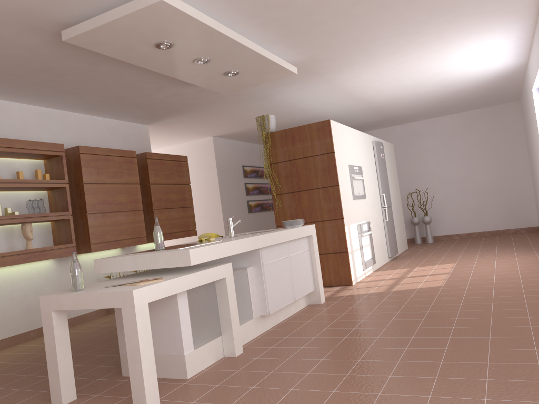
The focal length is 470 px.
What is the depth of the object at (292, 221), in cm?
470.5
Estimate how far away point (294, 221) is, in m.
4.69
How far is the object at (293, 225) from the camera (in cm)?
470.3
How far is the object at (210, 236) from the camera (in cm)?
379.9
